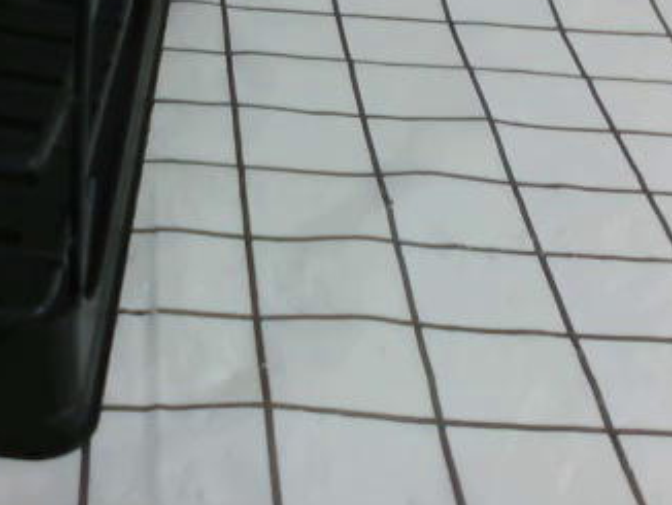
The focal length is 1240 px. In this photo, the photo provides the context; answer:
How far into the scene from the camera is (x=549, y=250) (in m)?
0.46

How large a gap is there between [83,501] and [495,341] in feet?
0.49

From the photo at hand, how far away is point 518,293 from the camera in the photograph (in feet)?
1.42

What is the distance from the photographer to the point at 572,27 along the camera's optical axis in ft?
1.96

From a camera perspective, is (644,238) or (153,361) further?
(644,238)

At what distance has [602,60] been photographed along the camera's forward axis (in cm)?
57.5

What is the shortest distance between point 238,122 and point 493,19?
16.0 centimetres

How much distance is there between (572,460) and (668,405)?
45mm

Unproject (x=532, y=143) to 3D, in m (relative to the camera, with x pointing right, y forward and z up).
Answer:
(0.078, 0.511, 0.043)

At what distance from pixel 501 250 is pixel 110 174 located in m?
0.14

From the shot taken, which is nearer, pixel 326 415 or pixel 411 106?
pixel 326 415

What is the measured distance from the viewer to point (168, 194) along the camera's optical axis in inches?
17.37

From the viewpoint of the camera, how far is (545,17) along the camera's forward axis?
1.967 ft

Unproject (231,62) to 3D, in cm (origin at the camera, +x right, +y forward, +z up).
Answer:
(-4.4, 52.5, 8.0)

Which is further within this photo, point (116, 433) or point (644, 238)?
point (644, 238)

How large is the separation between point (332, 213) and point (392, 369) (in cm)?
8.0

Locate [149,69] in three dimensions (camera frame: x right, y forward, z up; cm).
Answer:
(-7.3, 48.7, 7.2)

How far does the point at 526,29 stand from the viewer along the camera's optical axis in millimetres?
588

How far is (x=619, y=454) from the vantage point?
38.2cm

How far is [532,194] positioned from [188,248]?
13.9 centimetres

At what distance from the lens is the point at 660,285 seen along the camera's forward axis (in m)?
0.45
